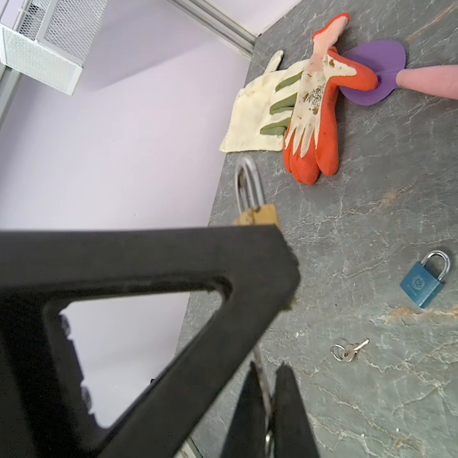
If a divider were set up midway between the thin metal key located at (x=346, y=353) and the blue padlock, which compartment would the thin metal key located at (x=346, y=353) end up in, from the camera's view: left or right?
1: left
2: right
1: left
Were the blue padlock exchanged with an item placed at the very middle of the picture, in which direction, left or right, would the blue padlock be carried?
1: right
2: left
2: left
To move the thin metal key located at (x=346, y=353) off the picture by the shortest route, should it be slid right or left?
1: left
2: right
2: right
